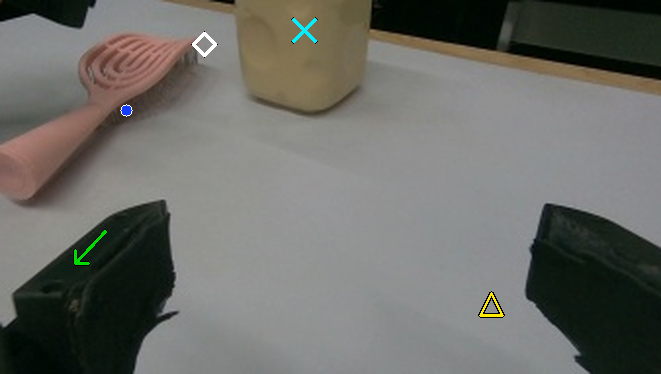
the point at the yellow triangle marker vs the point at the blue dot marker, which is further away The point at the blue dot marker is further away.
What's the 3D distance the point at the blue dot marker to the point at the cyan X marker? That's roughly 15 cm.
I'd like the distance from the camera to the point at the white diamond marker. Depth: 45 cm.
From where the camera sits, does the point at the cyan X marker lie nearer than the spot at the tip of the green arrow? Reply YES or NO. NO
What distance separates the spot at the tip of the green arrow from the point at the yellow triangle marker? I get 17 cm.
